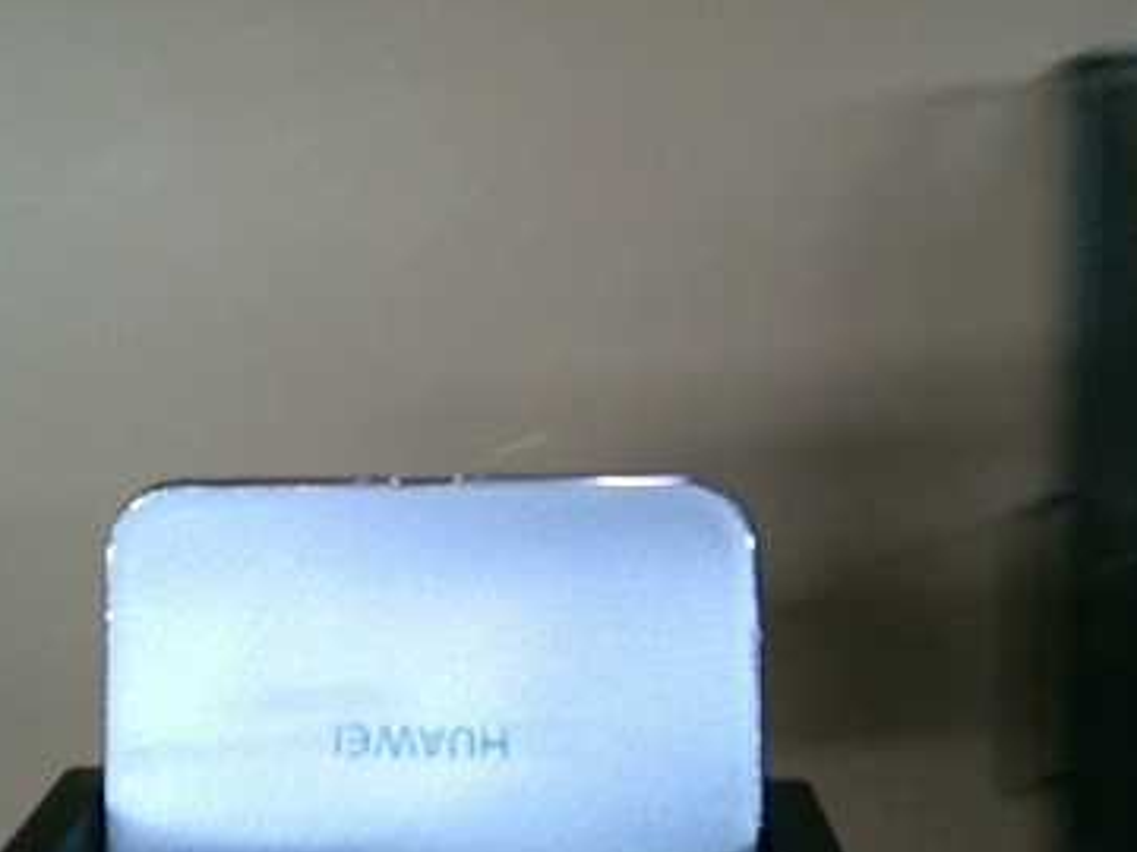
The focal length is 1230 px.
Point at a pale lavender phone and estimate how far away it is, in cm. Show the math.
Pixel: (434, 727)
Opposite edges: (108, 803), (759, 803)
Apparent span = 759 − 108 = 651 px
Physical span ≈ 7.6 cm
Distance from the camera = focal length × physical span / apparent span = 1230 × 7.6 / 651 = 14.4 cm
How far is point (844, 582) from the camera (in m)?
0.38
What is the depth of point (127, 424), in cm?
36.4
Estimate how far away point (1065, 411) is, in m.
0.37
